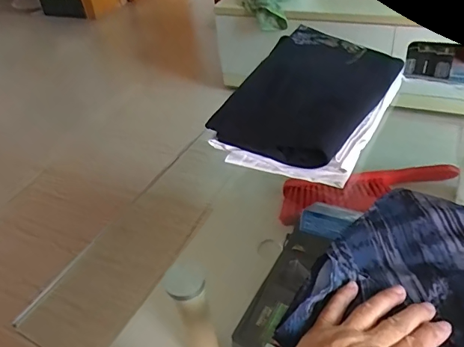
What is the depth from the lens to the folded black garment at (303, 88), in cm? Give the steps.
Edges: (205, 126), (402, 61)
True size across the view: about 31.0 cm
Size in the image = sqrt((402 - 205)^2 + (126 - 61)^2) = 207 px
Focal length: about 420 px
Depth = focal length * true size / size in the image = 420 * 31.0 / 207 = 62.9 cm
